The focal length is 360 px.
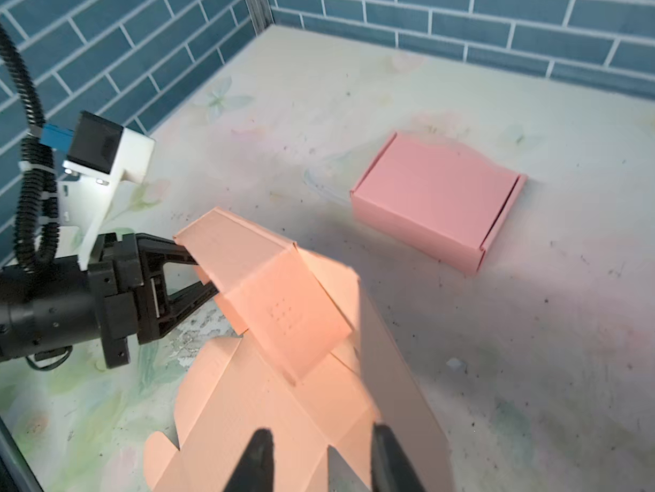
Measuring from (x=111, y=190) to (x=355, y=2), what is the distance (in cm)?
58.2

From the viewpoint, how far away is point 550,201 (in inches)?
16.15

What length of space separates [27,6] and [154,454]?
0.56m

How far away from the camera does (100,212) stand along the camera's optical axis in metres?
0.24

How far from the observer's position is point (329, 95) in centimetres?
58.0

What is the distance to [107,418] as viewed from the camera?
1.201 feet

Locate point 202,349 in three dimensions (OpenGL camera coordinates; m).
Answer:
(-0.128, -0.099, -0.369)

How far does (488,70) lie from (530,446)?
1.544 ft

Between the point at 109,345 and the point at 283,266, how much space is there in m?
0.14

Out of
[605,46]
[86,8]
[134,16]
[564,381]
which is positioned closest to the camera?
[564,381]

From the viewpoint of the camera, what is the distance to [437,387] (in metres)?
0.33

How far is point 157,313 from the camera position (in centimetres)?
25.6

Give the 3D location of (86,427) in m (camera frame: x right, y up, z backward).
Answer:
(-0.246, -0.173, -0.365)

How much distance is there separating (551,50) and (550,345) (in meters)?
0.40

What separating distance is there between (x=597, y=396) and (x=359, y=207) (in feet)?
0.87

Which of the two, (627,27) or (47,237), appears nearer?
(47,237)

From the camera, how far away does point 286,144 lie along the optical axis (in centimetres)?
53.6

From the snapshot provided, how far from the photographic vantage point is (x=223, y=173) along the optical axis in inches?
20.80

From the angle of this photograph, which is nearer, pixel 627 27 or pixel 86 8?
pixel 627 27

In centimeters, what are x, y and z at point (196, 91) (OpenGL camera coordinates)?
(-24.4, 26.8, -66.1)

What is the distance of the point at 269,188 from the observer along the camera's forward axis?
0.49 meters

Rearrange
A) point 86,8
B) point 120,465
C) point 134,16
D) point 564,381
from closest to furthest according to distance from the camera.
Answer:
point 564,381
point 120,465
point 86,8
point 134,16

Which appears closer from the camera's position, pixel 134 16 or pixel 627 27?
pixel 627 27
